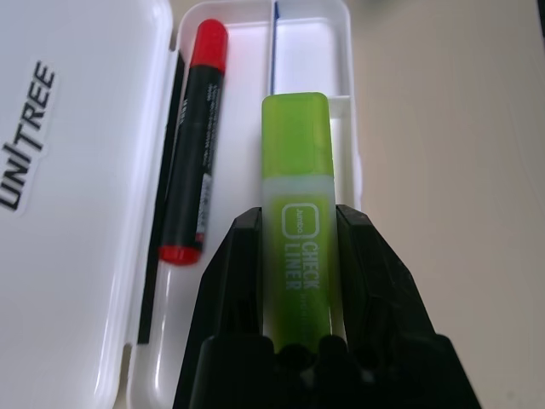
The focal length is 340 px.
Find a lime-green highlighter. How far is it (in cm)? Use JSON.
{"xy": [296, 171], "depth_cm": 11.0}
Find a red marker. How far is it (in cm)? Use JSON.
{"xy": [193, 145], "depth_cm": 14.8}
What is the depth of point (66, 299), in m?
0.115
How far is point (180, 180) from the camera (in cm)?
14.3
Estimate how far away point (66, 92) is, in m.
0.126
